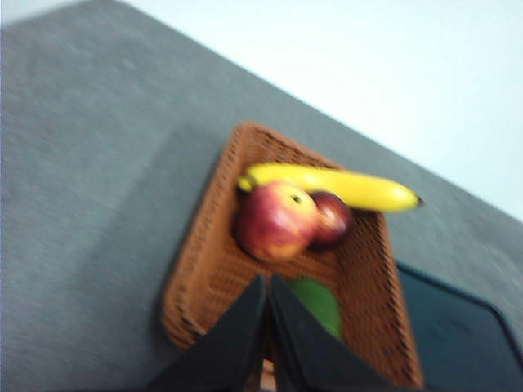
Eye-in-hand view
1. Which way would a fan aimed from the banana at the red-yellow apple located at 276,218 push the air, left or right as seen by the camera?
Left.
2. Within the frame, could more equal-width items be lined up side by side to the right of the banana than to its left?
No.
